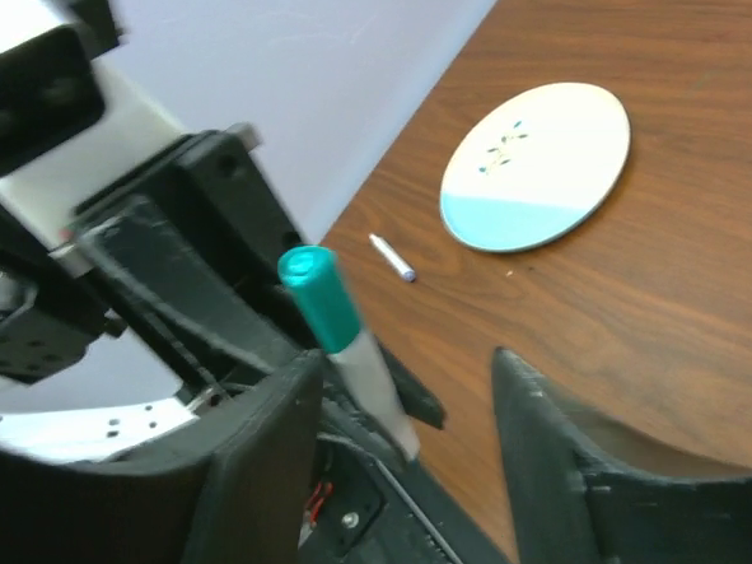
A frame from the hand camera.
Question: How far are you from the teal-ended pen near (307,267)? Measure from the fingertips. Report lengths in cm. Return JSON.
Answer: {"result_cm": 4.2}

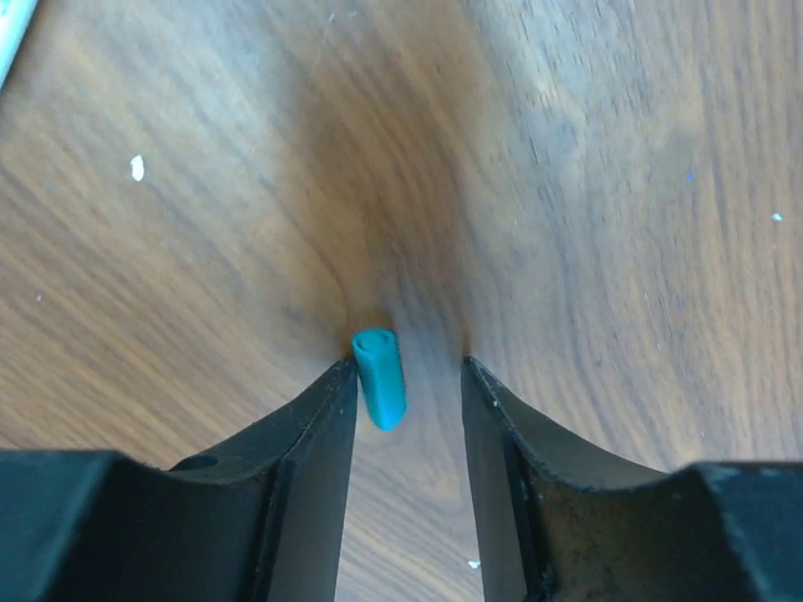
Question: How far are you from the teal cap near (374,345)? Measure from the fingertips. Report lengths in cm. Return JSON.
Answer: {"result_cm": 1.5}

